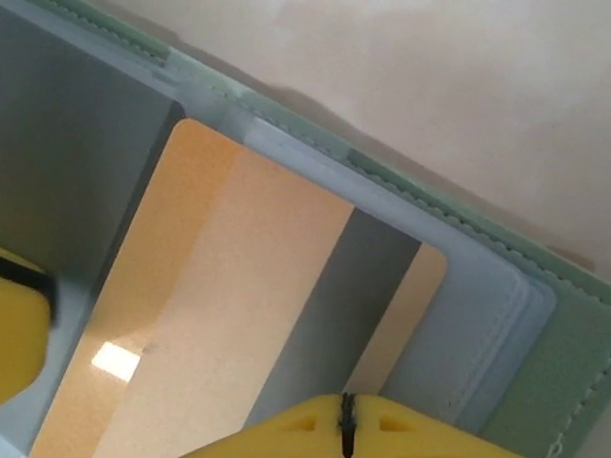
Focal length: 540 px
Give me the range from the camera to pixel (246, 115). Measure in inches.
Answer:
roughly 4.0 inches
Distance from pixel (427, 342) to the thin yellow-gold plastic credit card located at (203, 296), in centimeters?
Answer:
roughly 4.1 centimeters
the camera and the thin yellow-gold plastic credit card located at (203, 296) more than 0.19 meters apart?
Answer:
no
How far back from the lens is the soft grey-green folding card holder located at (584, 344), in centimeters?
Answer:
roughly 8.4 centimeters
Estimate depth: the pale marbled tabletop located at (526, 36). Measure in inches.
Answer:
roughly 3.5 inches
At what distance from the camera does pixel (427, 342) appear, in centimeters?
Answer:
roughly 9.1 centimeters
